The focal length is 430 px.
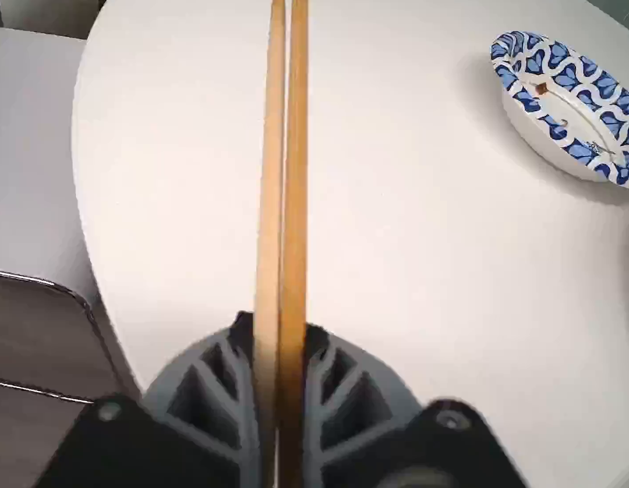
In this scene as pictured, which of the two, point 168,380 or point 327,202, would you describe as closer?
point 168,380

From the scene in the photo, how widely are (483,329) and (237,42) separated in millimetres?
260

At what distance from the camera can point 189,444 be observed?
2.87 inches

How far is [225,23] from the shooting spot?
319mm

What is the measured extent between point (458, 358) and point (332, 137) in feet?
0.508

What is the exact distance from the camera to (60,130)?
0.558 metres

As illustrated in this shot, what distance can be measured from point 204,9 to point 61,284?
342 millimetres

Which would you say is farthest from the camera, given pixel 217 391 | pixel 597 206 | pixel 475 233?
pixel 597 206

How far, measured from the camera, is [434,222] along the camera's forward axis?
0.269 metres

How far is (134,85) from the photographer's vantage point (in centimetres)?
25.6

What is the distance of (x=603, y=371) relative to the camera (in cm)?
24.8

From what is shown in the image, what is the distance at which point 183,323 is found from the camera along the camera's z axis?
0.190 metres

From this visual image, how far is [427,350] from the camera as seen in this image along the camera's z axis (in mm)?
220

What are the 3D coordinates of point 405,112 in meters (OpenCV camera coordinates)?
(0.070, -0.099, 0.322)

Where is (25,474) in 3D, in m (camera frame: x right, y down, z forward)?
(-0.531, 0.438, 0.709)

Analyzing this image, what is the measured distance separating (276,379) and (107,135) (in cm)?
18.5

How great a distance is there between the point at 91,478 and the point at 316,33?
0.358 meters

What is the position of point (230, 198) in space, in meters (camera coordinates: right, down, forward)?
(-0.045, -0.025, 0.233)

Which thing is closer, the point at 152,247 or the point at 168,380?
the point at 168,380

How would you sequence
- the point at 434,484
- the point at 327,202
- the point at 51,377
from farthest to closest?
the point at 51,377 > the point at 327,202 > the point at 434,484

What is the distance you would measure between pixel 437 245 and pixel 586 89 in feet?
0.929

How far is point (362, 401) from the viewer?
94mm

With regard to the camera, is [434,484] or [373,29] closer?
[434,484]
